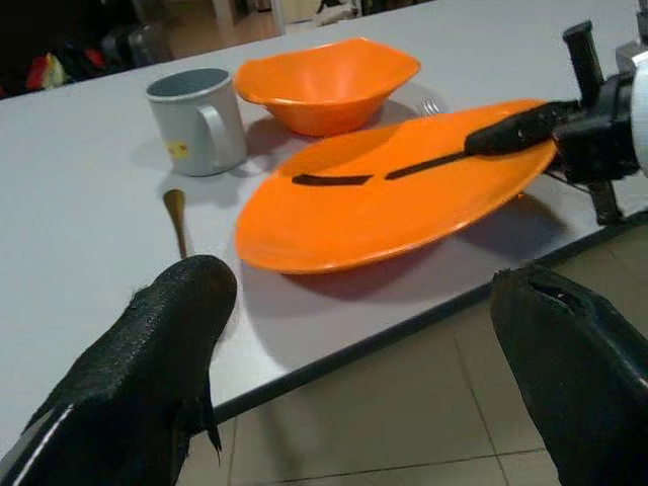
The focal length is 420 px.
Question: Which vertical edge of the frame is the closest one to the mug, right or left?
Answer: left

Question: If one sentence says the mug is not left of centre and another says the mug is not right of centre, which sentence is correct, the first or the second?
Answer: the second

